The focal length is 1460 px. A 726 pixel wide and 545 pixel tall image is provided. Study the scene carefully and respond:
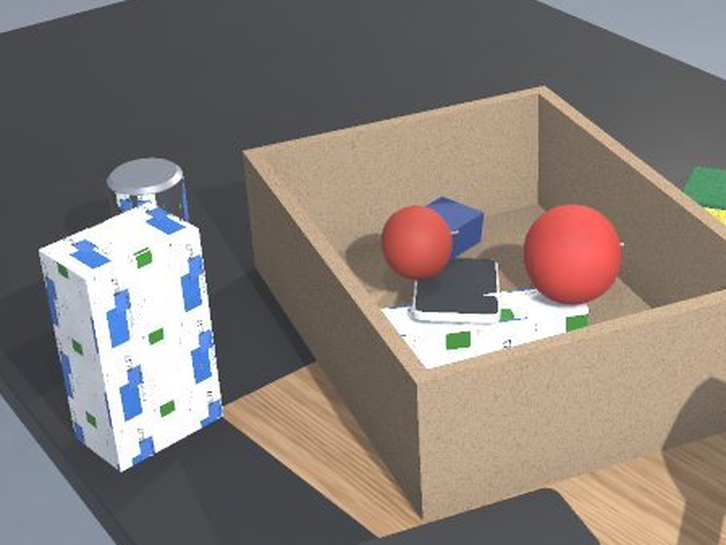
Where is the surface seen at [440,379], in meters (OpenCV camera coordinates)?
(0.052, 0.072, 0.983)

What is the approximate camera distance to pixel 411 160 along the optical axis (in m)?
1.357

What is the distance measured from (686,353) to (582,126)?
315 mm

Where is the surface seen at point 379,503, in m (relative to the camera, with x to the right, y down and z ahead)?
(0.012, 0.168, 1.059)

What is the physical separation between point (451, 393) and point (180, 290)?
0.745ft

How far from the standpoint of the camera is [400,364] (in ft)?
3.291

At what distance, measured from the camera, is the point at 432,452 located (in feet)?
3.317

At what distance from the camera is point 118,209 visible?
126.3 cm

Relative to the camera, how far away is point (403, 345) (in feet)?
3.343

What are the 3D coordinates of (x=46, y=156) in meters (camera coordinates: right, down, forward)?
(-0.347, -0.127, 1.599)

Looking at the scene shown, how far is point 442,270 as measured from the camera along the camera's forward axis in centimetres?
127.8

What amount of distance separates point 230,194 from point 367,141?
0.219 metres

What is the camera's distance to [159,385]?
1.102m

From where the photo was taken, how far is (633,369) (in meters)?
1.044

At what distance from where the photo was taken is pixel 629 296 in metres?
1.277
